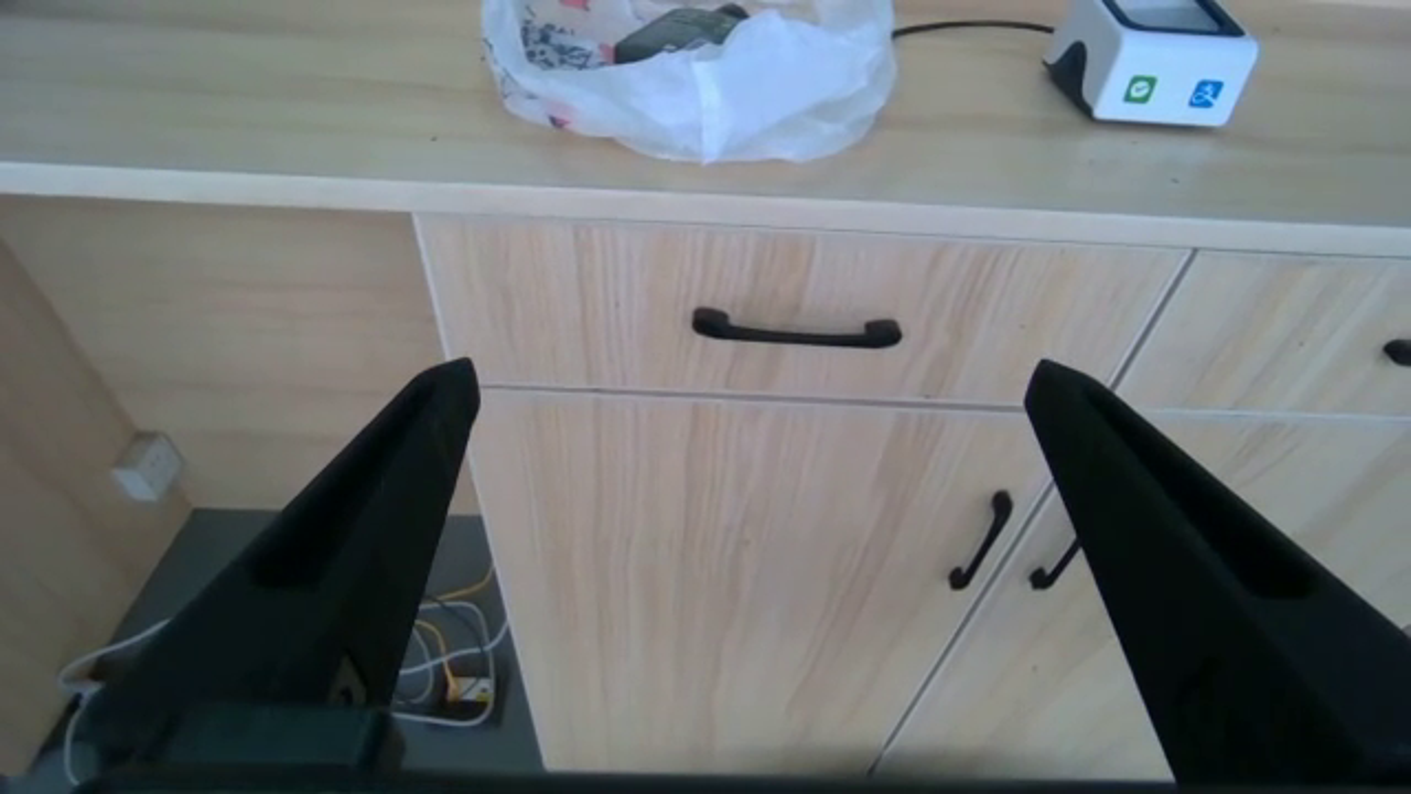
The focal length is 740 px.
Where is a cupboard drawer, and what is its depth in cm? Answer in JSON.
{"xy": [569, 298], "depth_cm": 44.8}
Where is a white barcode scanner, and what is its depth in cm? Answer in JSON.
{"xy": [1149, 58], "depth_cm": 48.4}
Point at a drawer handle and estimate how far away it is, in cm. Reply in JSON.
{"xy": [878, 338], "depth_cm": 45.9}
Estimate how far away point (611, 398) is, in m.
0.508
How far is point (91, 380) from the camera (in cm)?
109.1
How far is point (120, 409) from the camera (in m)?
1.147
